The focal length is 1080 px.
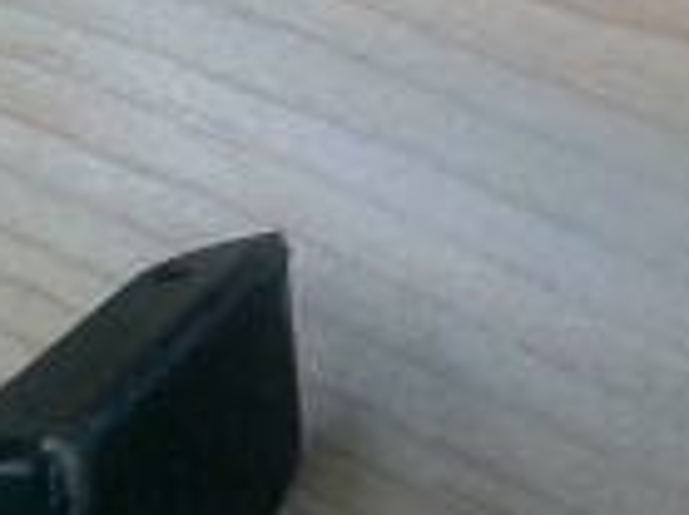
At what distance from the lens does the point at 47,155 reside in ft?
0.447

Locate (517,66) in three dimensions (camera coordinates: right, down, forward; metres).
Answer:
(0.020, -0.022, 0.125)

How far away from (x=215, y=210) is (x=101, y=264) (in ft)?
0.044

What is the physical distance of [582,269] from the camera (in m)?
0.111

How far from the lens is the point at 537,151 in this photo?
119mm

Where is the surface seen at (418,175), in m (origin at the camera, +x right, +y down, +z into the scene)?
(0.009, -0.009, 0.122)

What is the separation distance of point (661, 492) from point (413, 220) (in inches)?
1.58

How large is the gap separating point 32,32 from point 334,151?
0.044 metres

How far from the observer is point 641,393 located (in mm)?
104

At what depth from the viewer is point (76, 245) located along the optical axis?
130 mm

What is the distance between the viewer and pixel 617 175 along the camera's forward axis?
115mm

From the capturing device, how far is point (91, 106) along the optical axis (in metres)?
0.138

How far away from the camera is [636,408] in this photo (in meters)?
0.103

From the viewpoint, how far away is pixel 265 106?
13.2cm

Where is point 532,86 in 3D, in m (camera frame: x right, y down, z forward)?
(0.022, -0.020, 0.123)

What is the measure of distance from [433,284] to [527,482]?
0.079ft

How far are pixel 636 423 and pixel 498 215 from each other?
2.8 centimetres

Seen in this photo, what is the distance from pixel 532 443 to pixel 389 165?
0.037 meters
